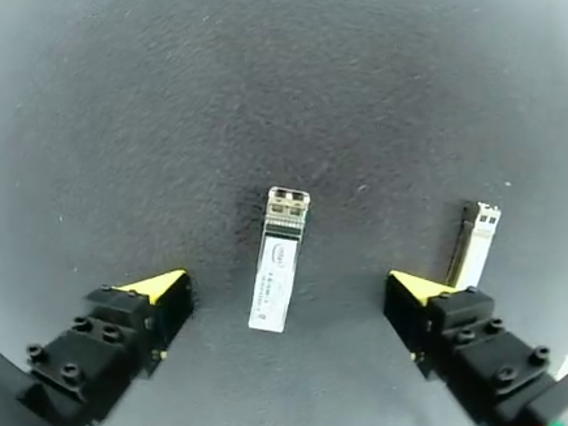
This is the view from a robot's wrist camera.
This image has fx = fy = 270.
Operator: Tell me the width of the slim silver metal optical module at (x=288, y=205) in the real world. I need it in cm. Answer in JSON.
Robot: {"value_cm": 1.2}
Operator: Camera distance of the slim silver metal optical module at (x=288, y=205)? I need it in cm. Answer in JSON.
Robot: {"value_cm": 9.3}
